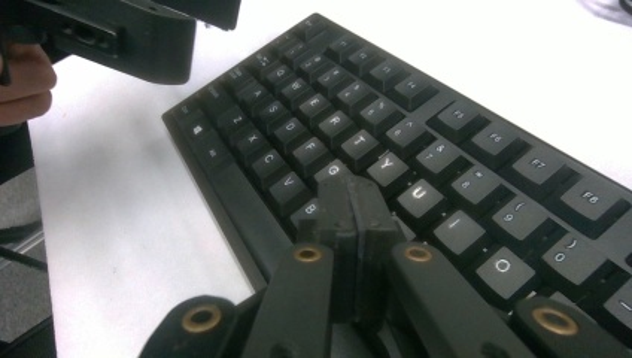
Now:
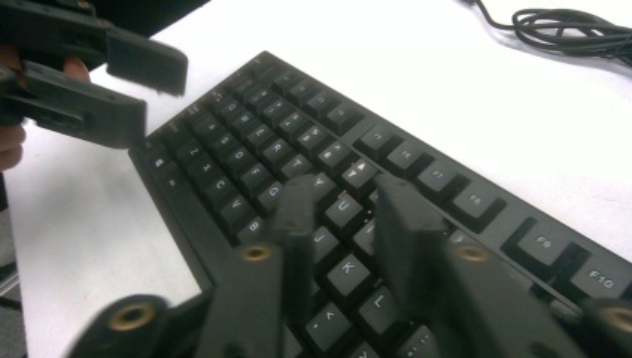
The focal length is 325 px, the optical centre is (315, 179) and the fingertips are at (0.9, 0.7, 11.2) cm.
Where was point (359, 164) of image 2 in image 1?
[438, 146]
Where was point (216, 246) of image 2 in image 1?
[265, 229]
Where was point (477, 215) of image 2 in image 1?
[594, 217]
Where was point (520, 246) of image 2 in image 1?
out of view
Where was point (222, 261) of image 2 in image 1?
[272, 250]
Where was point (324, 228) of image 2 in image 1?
[395, 218]
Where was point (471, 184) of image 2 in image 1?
[583, 178]
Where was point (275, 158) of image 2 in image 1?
[333, 133]
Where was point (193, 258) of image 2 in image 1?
[236, 239]
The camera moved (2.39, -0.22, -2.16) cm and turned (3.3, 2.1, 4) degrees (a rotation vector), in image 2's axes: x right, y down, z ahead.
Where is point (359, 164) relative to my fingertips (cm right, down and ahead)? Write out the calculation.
In image 1: (438, 146)
Lens distortion: small
With the camera's turn undone = (438, 146) rotated by (-3.3, -2.1, -4) degrees = (422, 157)
Shift in x = 422 - 359 = 63 px
Pixels from centre = 422 - 315 = 107 px
Depth = (focal length * move right - pixels from centre * move ahead) / shift = (325 * 2.39 - 107 * (-2.16)) / 63 = (776.75 - (-231.12)) / 63 = 1007.87 / 63 = 16.0 cm
Right of the camera = (x - centre x) * depth / focal length = (359 - 315) * 16.0 / 325 = 2.2 cm
Down from the camera = (y - centre y) * depth / focal length = (164 - 179) * 16.0 / 325 = -0.7 cm
From the fingertips = (right, down, depth) - fingertips = (2.2, -0.7, 16.0) - (0.9, 0.7, 11.2) = (1.3, -1.4, 4.8) cm
Between the fingers? no
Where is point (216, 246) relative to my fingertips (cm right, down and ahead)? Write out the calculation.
In image 1: (265, 229)
Lens distortion: small
With the camera's turn undone = (265, 229) rotated by (-3.3, -2.1, -4) degrees = (256, 253)
Shift in x = 256 - 216 = 40 px
Pixels from centre = 256 - 315 = -59 px
Depth = (focal length * move right - pixels from centre * move ahead) / shift = (325 * 2.39 - (-59) * (-2.16)) / 40 = (776.75 - 127.44) / 40 = 649.31 / 40 = 16.2 cm
Right of the camera = (x - centre x) * depth / focal length = (216 - 315) * 16.2 / 325 = -4.9 cm
Down from the camera = (y - centre y) * depth / focal length = (246 - 179) * 16.2 / 325 = 3.3 cm
From the fingertips = (right, down, depth) - fingertips = (-4.9, 3.3, 16.2) - (0.9, 0.7, 11.2) = (-5.8, 2.6, 5.0) cm
Between the fingers? no
